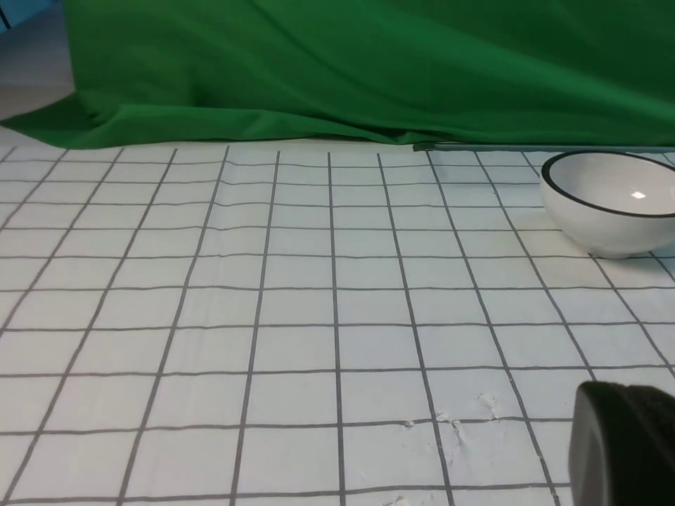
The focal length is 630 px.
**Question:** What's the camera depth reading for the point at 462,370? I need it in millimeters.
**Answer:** 346

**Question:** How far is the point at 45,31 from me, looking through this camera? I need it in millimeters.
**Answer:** 932

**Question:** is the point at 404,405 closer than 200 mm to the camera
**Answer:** No.

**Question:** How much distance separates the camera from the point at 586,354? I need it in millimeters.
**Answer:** 357

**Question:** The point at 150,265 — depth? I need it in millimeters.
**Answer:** 432

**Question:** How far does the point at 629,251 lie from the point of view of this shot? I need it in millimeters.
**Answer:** 424

